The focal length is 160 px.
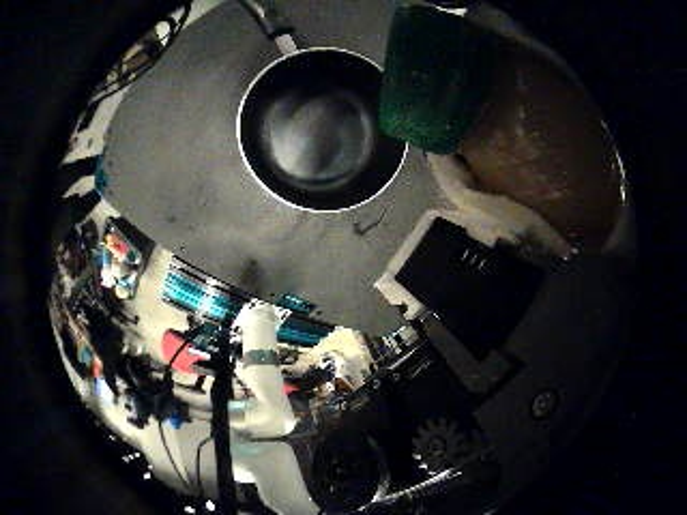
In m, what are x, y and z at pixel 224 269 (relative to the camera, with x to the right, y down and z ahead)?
(-0.215, 0.027, 0.254)

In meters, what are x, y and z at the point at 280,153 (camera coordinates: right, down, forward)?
(-0.087, -0.136, 0.191)

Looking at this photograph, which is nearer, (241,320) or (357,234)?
(357,234)

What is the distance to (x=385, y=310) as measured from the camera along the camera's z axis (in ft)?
1.470

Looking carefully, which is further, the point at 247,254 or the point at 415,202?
the point at 415,202

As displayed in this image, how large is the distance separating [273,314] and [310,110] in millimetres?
509

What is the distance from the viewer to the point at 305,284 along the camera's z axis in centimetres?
32.5

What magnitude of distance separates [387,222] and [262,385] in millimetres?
460

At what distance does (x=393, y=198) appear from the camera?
29.6 centimetres

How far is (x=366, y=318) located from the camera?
1.441 feet

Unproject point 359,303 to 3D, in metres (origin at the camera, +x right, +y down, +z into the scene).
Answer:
(0.038, 0.124, 0.401)

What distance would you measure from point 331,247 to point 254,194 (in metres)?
0.160

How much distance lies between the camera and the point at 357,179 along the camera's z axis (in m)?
0.220

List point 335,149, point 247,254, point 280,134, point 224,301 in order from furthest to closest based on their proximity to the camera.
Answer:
point 224,301 > point 247,254 > point 335,149 > point 280,134

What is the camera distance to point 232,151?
0.180m

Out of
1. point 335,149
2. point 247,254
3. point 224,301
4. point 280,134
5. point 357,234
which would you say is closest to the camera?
point 280,134

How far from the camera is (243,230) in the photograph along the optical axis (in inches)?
9.36

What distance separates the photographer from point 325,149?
21.1cm

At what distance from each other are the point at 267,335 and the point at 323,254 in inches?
11.97

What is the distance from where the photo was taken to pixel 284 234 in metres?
0.264

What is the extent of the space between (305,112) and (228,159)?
0.128 m

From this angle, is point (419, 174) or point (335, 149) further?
point (419, 174)

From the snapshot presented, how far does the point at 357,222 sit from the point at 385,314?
0.990 feet
